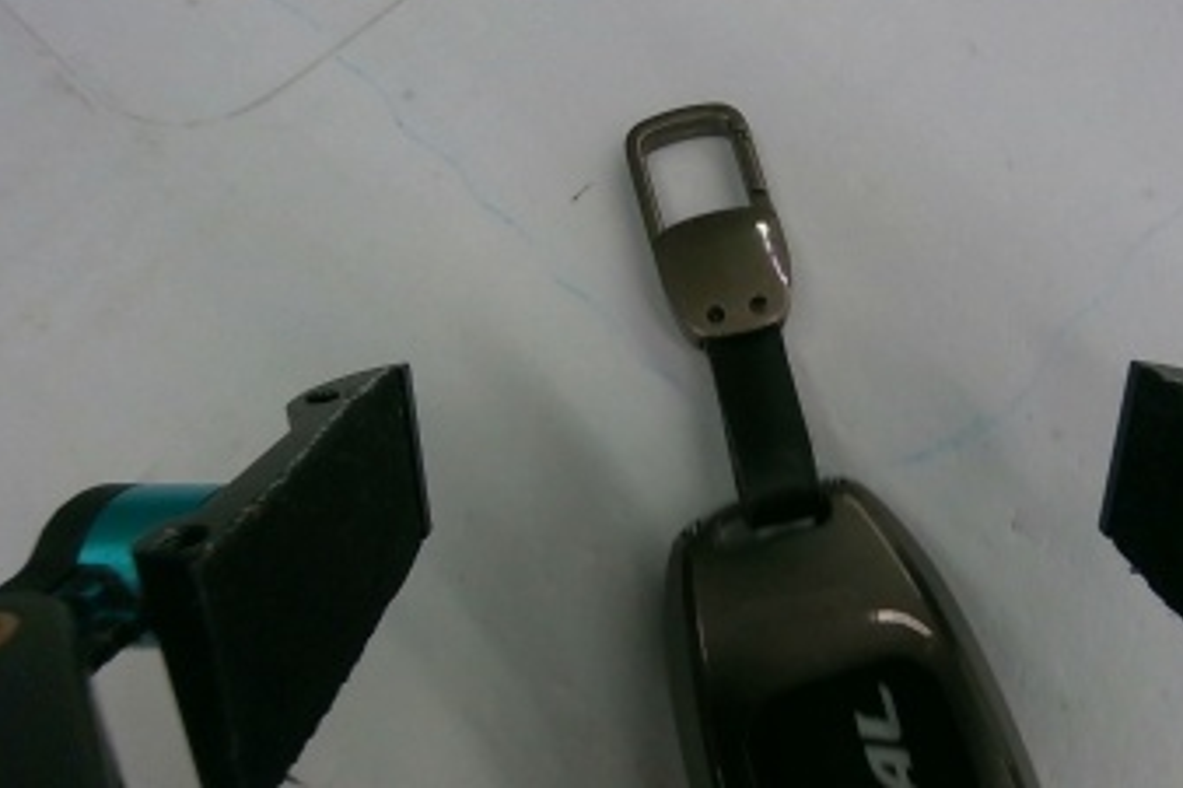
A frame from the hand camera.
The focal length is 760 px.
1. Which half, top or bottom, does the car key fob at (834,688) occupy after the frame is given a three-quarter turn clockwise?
top
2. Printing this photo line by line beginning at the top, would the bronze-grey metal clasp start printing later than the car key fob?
no
